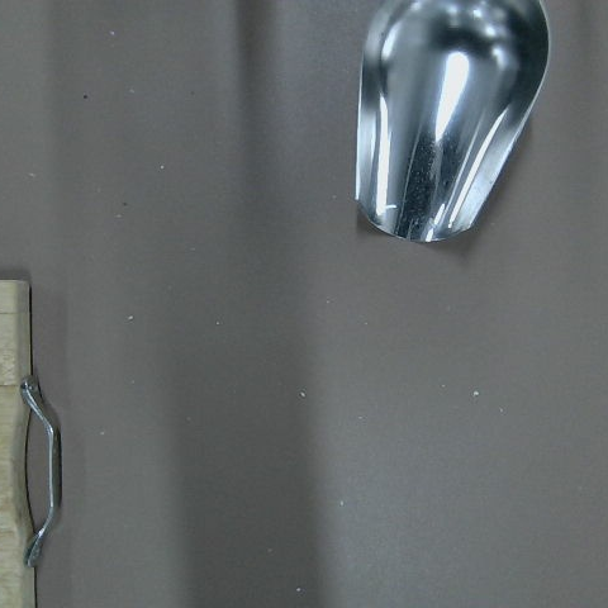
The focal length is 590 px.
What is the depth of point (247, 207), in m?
0.36
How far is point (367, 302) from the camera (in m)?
0.36
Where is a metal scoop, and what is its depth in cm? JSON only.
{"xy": [454, 69], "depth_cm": 32.4}
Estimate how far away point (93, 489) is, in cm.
37.3
